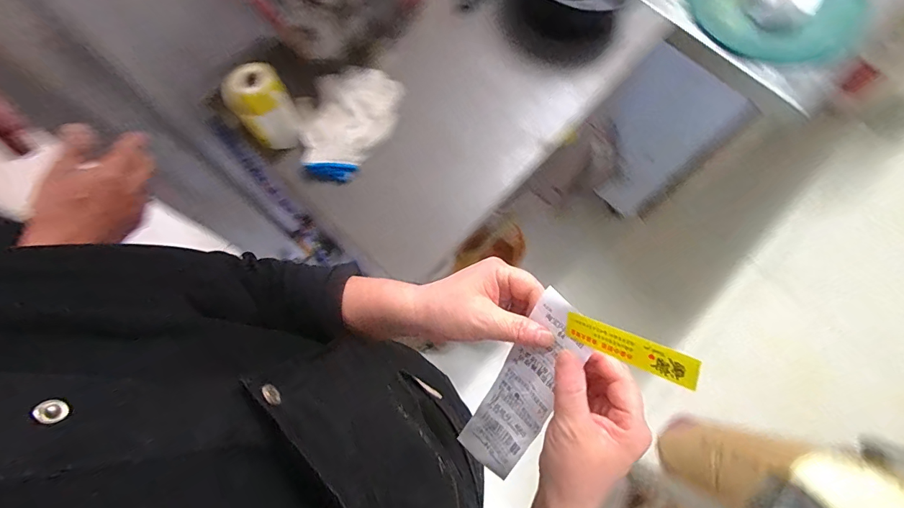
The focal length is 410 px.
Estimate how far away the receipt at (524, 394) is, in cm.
33.6
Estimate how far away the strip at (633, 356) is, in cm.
26.7
